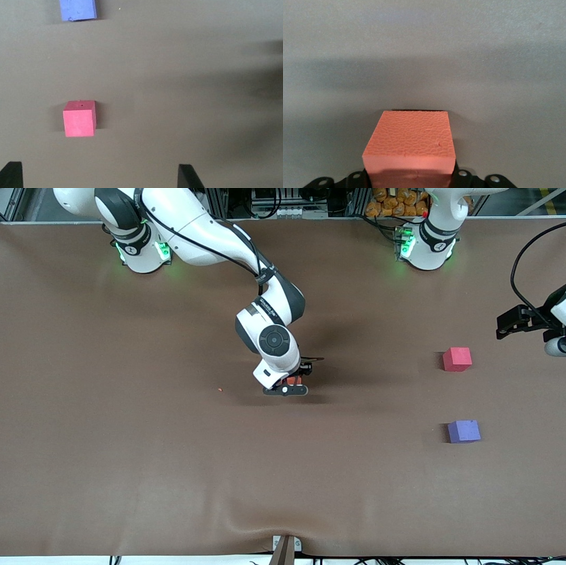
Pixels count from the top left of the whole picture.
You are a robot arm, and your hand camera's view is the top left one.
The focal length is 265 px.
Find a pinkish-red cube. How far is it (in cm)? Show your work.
Position in the image: (79, 119)
Opposite edges: (79, 100), (79, 136)
Span in pixels = 136 - 100 = 36 px
True span ≈ 7.8 cm
Distance from the camera = focal length * true span / span in pixels = 265 * 7.8 / 36 = 57.4 cm
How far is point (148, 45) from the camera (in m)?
0.56
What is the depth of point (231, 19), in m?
0.55
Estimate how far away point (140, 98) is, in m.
0.59
